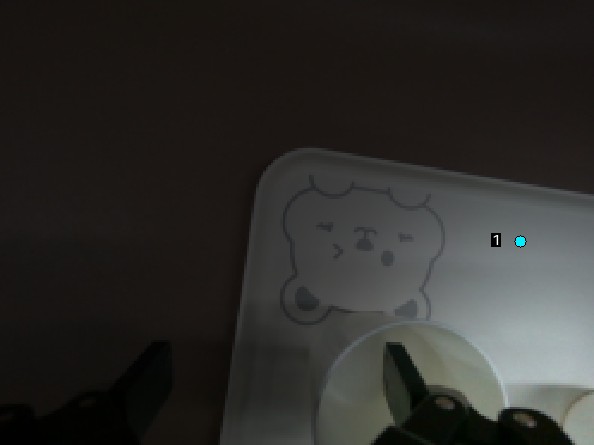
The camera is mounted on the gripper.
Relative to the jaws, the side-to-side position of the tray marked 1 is 6 inches to the right.
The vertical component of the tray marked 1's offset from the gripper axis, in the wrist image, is 2 inches up.
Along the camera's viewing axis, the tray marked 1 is 9 inches out.
